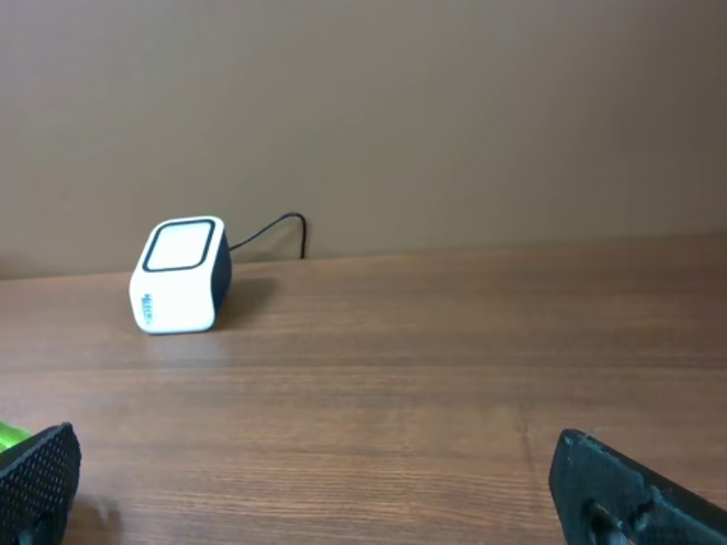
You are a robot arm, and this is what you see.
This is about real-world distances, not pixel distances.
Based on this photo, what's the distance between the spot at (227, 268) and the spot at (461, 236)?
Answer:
11.3 in.
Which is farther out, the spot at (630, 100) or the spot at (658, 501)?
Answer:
The spot at (630, 100).
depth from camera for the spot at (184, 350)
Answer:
18.5 in.
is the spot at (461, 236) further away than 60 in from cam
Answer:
Nope.
